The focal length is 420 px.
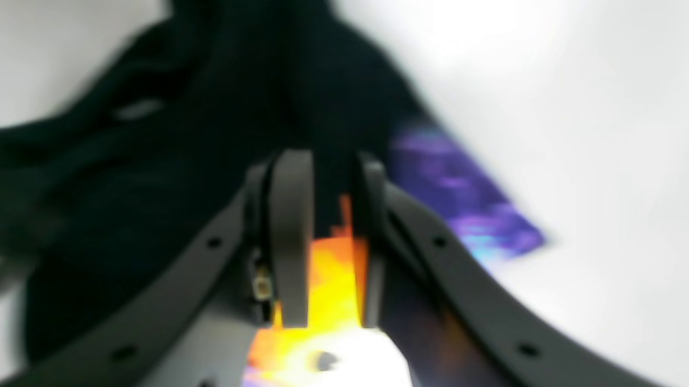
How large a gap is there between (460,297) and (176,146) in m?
0.220

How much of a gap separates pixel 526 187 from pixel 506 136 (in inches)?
1.22

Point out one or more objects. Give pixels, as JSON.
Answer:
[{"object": "t-shirt", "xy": [205, 158]}]

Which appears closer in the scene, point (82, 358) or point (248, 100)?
point (82, 358)

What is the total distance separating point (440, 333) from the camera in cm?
7.0

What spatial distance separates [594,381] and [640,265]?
0.210 metres

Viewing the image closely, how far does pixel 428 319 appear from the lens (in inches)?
2.90

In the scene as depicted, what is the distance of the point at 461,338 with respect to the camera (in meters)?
0.063

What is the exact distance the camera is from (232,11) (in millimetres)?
246

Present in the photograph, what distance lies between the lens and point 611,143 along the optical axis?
23.2cm

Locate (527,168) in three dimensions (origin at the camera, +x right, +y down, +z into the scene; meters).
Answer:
(0.102, -0.014, 0.239)

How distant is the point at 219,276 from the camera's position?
73 millimetres

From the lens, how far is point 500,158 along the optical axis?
0.241m

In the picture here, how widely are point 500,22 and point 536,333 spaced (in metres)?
0.234

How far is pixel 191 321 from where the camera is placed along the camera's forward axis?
62 mm

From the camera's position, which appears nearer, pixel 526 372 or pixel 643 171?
pixel 526 372

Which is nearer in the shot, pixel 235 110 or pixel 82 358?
pixel 82 358

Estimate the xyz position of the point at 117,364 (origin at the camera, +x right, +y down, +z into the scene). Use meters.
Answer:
(-0.030, 0.022, 0.053)
